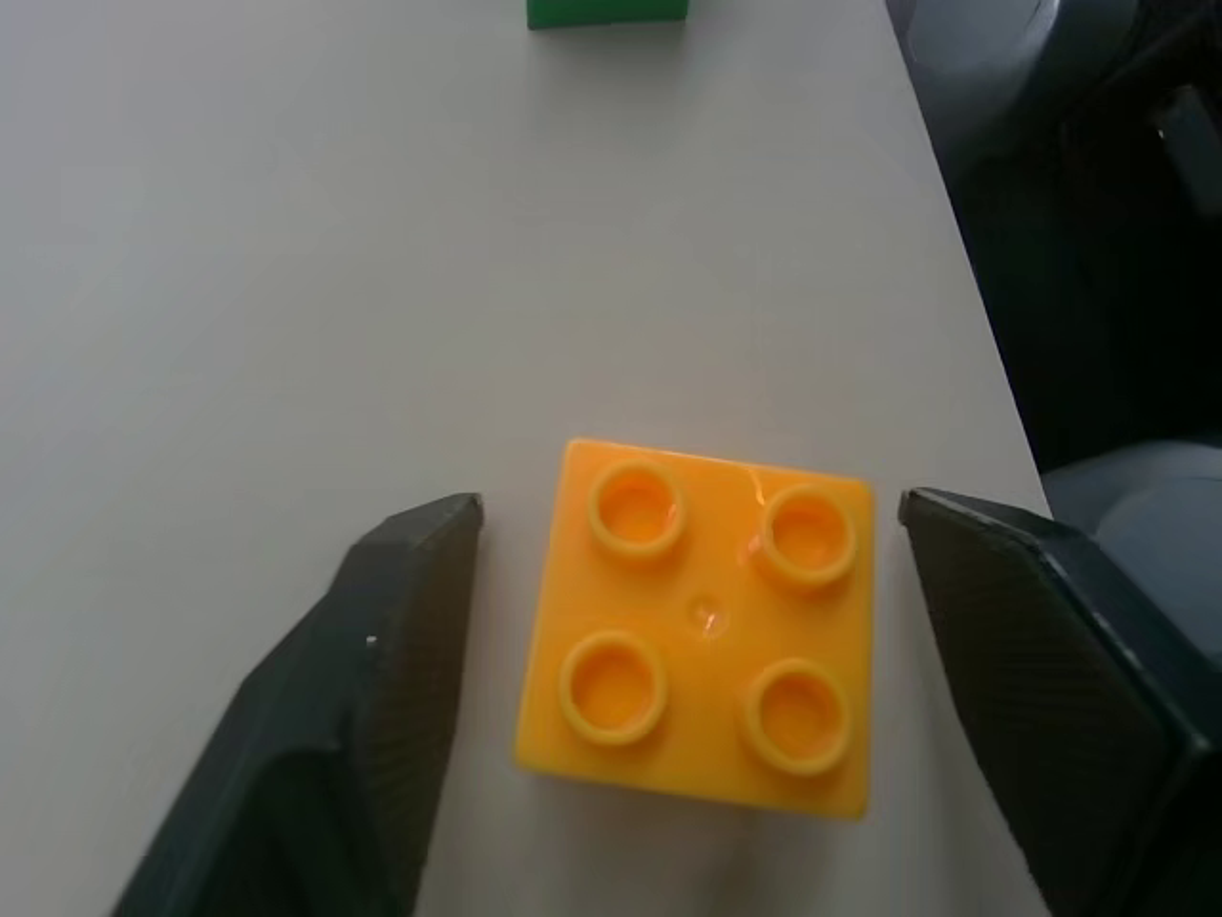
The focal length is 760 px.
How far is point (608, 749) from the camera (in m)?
0.074
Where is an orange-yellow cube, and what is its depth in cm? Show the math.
Location: (701, 644)
Opposite edges: (687, 794), (735, 463)
Apparent size = sqrt((735 - 687)**2 + (794 - 463)**2) = 334 px
Actual size ~ 3.5 cm
Distance from the camera = focal length * actual size / apparent size = 760 * 3.5 / 334 = 8.0 cm
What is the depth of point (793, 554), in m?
0.083
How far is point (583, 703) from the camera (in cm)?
7.4
